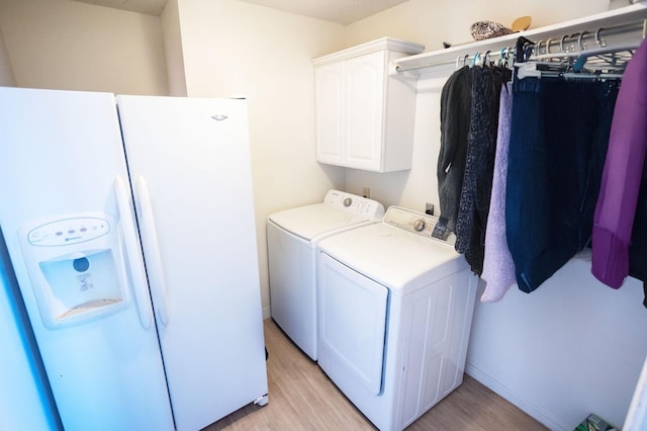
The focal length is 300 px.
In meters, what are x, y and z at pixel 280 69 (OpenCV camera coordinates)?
(-0.33, -1.12, 2.34)

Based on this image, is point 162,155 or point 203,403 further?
point 203,403

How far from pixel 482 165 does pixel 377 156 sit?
35.3 inches

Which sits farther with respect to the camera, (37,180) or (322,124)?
(322,124)

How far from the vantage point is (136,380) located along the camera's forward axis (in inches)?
55.9

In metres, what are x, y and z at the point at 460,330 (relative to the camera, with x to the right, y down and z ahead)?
(0.81, 0.68, 1.81)

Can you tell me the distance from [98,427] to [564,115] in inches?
92.6

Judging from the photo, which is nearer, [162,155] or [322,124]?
[162,155]

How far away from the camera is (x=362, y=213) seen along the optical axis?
2.34 metres

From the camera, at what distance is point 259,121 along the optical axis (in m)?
2.34

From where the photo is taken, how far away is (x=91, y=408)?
1347 millimetres

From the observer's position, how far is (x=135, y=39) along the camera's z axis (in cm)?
216

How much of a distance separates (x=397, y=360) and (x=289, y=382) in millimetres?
905

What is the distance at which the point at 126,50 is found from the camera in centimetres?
213

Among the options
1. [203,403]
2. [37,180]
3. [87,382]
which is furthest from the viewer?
[203,403]

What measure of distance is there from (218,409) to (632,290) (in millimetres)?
2109

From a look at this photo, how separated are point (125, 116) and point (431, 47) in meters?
1.79

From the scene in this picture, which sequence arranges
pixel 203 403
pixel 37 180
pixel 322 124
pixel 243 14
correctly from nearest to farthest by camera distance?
pixel 37 180
pixel 203 403
pixel 243 14
pixel 322 124

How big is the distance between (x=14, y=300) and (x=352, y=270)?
1.44 m

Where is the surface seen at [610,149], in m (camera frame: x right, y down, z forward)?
(0.83, -0.19, 0.88)

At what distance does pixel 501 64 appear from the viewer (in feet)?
4.09

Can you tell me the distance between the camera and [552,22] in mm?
1442

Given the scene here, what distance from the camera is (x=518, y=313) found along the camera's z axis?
1.76 metres
